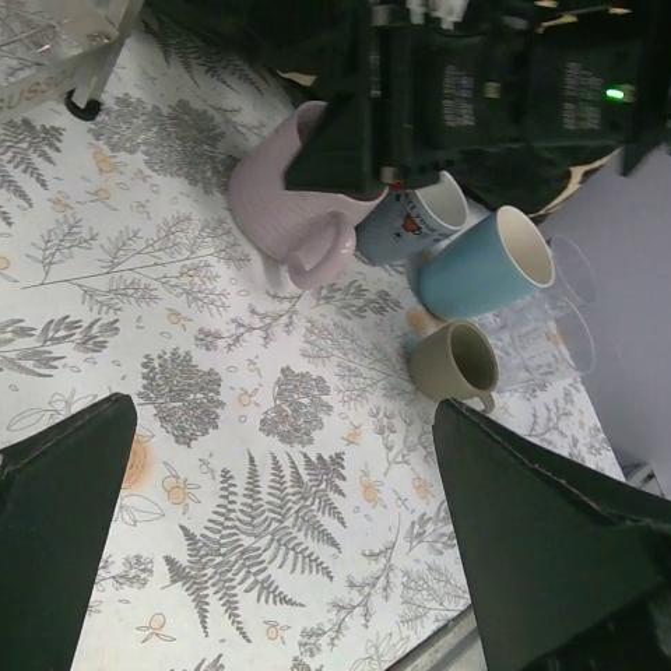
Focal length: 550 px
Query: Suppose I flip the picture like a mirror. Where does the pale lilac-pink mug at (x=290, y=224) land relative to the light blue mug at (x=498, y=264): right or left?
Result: right
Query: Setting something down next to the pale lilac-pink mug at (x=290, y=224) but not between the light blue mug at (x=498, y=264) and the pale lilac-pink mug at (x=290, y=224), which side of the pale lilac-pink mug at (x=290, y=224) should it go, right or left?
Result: left
